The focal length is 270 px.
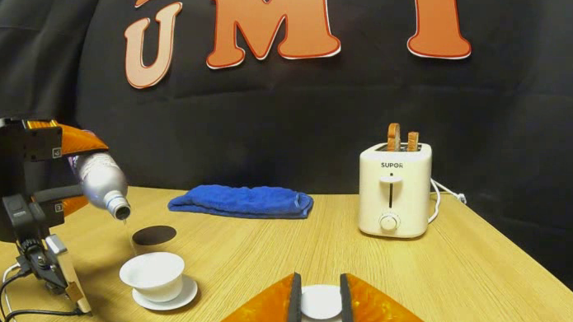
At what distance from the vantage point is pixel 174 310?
25.1 cm

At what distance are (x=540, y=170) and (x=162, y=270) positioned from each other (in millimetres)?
804

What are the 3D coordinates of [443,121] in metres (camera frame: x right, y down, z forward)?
(0.360, -0.106, 0.524)

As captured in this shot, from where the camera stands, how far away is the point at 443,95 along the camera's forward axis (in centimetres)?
50.4

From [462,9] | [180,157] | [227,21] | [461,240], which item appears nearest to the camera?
[461,240]

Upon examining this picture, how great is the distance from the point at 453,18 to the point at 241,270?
0.710 meters

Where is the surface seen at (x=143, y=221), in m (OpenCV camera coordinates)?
(-0.357, 0.167, 0.566)

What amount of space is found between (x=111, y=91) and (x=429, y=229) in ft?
3.908

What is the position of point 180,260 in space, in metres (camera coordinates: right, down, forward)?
(-0.133, 0.136, 0.283)

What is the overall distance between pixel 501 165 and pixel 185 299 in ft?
2.304

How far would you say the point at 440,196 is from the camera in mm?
572

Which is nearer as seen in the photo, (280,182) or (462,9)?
(462,9)

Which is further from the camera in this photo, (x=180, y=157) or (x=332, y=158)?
(x=180, y=157)

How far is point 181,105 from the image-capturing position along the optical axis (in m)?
0.764

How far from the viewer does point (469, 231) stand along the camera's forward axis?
0.369 m

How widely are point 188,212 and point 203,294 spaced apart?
372 millimetres

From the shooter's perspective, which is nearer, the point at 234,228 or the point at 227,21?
the point at 234,228

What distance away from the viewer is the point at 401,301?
23.9cm

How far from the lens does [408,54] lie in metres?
0.504

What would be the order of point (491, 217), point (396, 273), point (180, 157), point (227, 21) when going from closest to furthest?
point (396, 273) < point (491, 217) < point (227, 21) < point (180, 157)

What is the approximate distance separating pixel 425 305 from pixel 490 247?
0.184 meters

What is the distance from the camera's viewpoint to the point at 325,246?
0.416 metres

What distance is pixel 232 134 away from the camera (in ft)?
2.393
